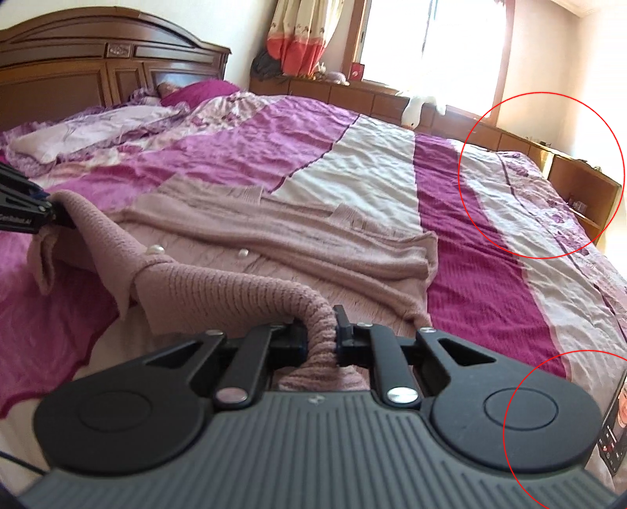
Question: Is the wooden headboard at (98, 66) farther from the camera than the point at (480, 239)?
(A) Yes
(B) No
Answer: A

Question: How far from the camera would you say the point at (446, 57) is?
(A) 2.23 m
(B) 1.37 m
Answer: A

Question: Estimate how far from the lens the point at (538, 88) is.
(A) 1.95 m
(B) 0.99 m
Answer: A

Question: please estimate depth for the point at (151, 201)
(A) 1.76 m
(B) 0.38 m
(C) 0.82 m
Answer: B

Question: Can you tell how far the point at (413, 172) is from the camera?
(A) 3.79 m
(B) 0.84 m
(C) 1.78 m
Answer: B

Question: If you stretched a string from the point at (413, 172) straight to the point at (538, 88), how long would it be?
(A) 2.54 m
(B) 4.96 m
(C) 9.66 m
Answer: A

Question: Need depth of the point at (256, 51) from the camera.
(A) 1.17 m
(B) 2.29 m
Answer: B

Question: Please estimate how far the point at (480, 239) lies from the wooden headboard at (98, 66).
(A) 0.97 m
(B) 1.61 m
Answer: B

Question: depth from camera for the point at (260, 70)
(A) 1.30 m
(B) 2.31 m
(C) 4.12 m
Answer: B

